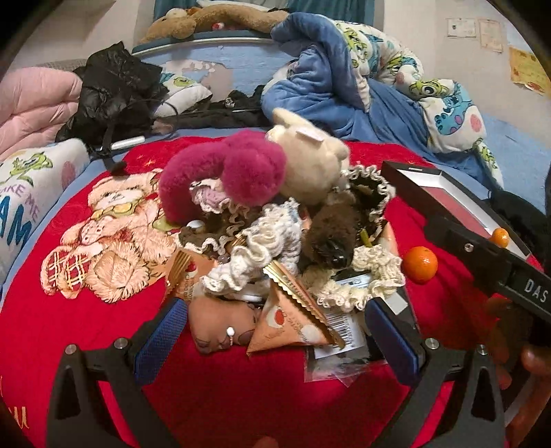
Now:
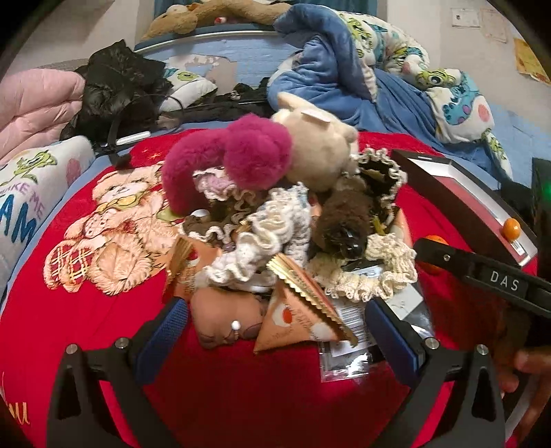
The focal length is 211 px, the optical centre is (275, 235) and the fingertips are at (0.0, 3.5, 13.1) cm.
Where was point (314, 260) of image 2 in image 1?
[307, 273]
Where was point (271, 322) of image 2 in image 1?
[264, 324]
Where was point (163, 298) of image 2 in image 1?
[162, 305]
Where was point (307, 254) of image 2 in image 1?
[297, 266]
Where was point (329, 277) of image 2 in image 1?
[321, 288]
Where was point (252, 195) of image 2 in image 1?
[246, 209]
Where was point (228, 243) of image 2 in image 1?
[222, 254]
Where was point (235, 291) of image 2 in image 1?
[229, 300]
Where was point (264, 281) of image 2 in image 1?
[257, 291]
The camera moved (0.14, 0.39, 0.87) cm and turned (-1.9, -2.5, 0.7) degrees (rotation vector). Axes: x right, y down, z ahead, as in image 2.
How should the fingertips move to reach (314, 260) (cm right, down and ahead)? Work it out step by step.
In image 1: (307, 273)
Lens distortion: small
Corrected for the turn = (307, 273) rotated by (1.9, 2.5, -0.7) degrees = (317, 266)
Disparity in y = 266 - 260 = 6 px, too small to triangulate
Depth by eye ≈ 13.3 cm
Right of the camera = (x - centre x) * depth / focal length = (314 - 275) * 13.3 / 211 = 2.5 cm
Down from the camera = (y - centre y) * depth / focal length = (260 - 235) * 13.3 / 211 = 1.6 cm
From the fingertips = (right, down, depth) - fingertips = (2.5, 1.6, 13.3) - (0.0, 3.5, 13.1) = (2.5, -1.9, 0.2) cm
Is that point where the fingertips would close? no
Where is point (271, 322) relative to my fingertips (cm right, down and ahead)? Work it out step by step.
In image 1: (264, 324)
Lens distortion: small
Corrected for the turn = (264, 324) rotated by (1.9, 2.5, -0.7) degrees = (274, 316)
Disparity in y = 316 - 322 = -6 px, too small to triangulate
Depth by eye ≈ 9.6 cm
Right of the camera ≈ -0.2 cm
Down from the camera ≈ 4.2 cm
From the fingertips = (right, down, depth) - fingertips = (-0.2, 4.2, 9.6) - (0.0, 3.5, 13.1) = (-0.2, 0.7, -3.5) cm
Is that point where the fingertips would close? maybe
